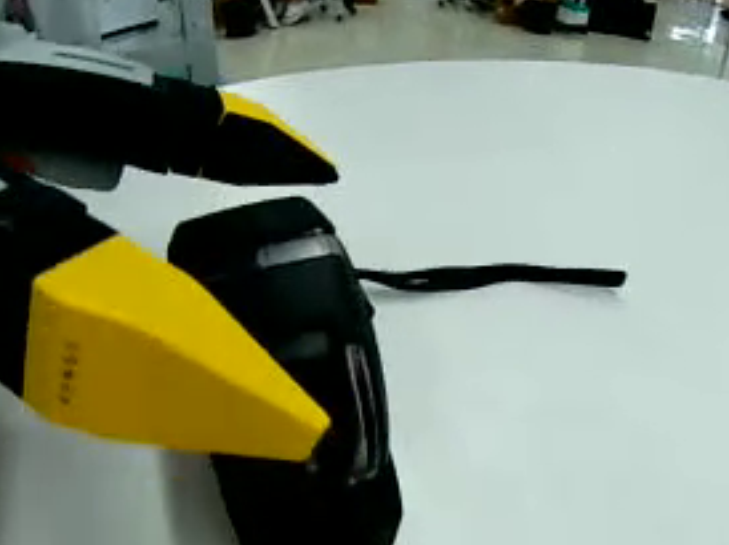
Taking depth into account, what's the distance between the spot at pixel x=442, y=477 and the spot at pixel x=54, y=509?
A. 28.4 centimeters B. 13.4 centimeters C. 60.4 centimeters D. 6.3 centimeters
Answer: B.
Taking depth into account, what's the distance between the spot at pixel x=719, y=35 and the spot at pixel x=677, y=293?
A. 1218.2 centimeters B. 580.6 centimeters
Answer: B.
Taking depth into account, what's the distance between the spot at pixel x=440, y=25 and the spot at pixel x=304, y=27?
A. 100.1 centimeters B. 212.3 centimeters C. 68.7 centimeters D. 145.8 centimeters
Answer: A.
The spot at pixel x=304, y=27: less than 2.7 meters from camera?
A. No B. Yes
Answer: A.
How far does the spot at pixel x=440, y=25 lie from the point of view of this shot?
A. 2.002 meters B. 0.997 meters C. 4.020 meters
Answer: C.
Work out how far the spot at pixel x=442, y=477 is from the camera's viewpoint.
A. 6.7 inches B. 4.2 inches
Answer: A.
